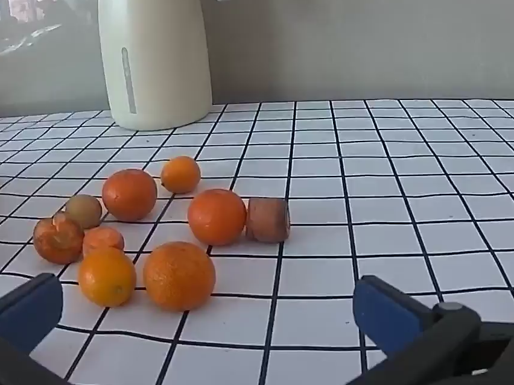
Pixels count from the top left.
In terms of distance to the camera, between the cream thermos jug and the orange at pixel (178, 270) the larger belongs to the cream thermos jug.
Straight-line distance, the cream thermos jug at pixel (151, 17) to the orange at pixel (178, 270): 350 millimeters.
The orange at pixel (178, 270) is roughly 40 millimeters across.
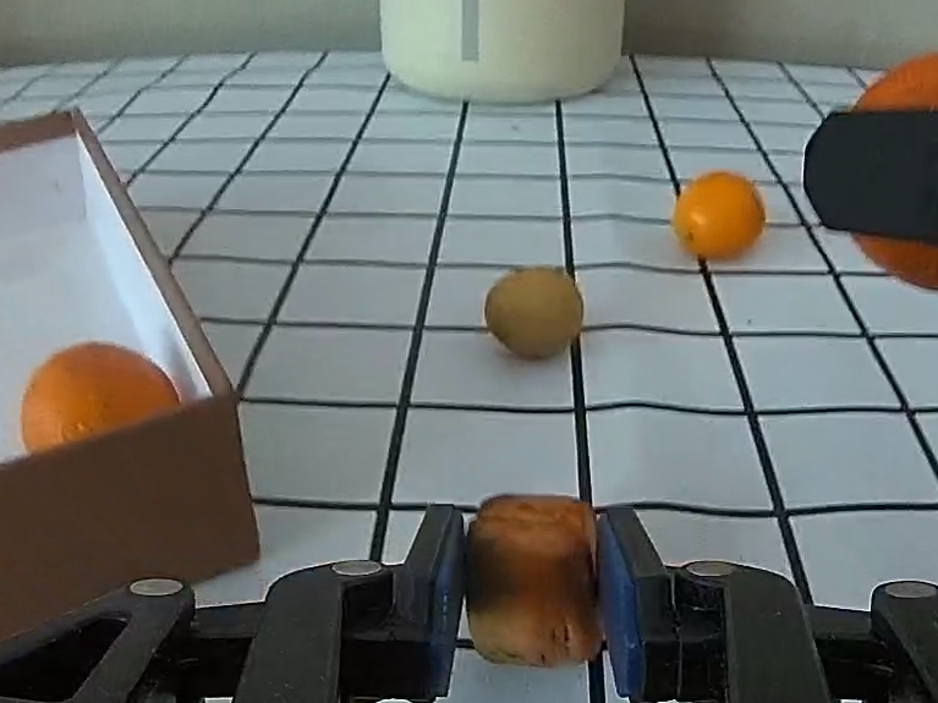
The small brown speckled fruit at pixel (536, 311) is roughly 28 millimeters across.
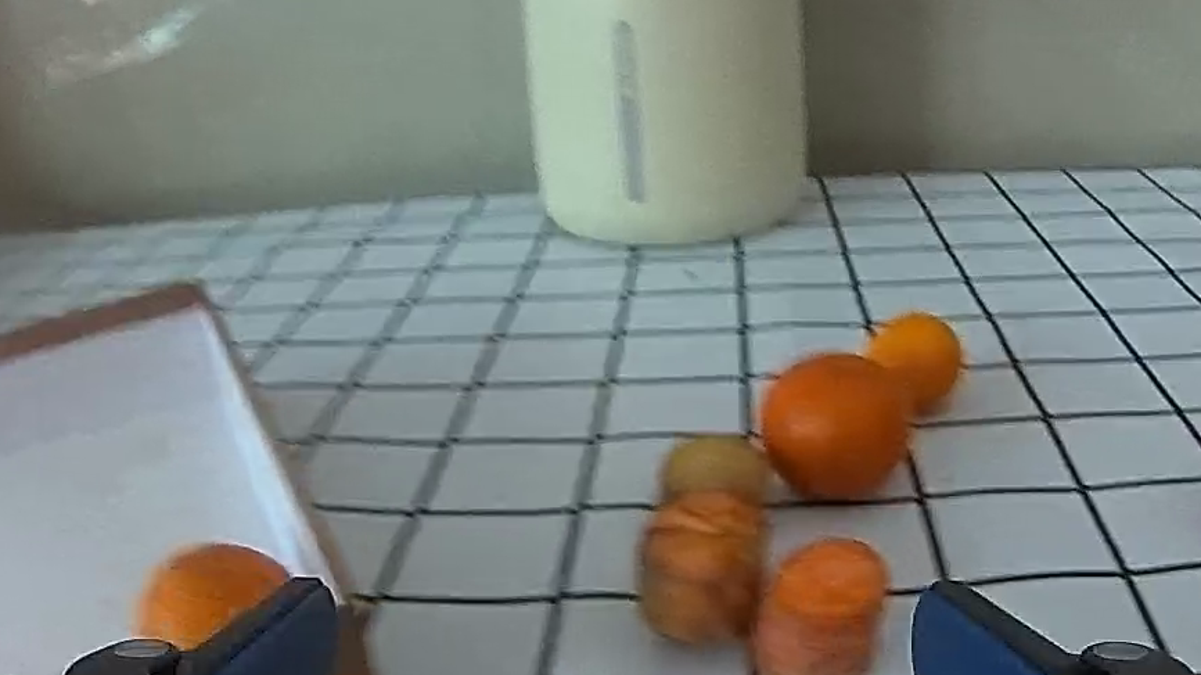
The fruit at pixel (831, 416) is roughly 40 millimeters across.
